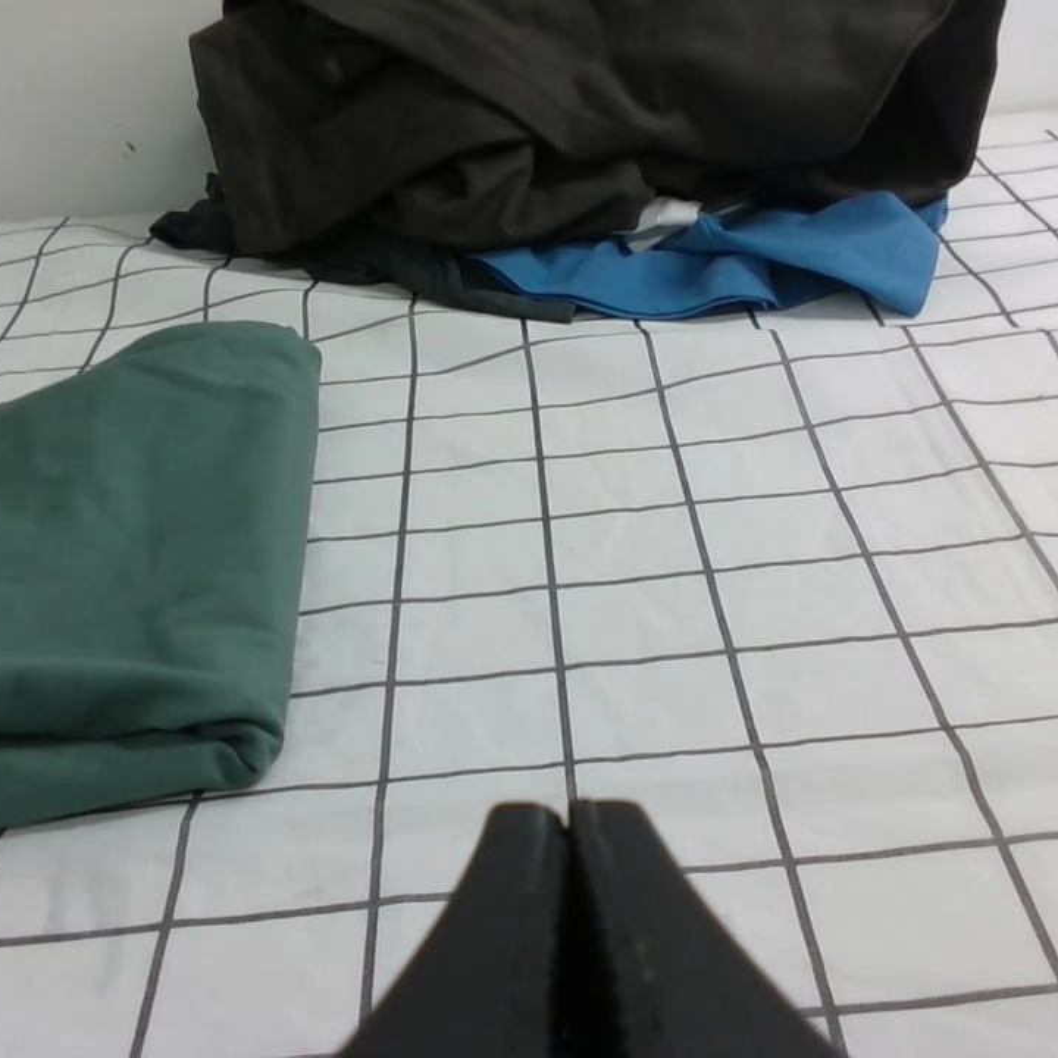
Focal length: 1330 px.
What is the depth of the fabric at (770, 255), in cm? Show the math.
Actual span ≈ 19.4 cm
Edges: (481, 259), (936, 253)
Span in the image = √((936 - 481)² + (259 - 253)²) = 455 px
Depth = focal length × actual span / span in the image = 1330 × 19.4 / 455 = 56.7 cm
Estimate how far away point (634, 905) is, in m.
0.094
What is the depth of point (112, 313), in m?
0.629
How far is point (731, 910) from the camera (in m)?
0.299
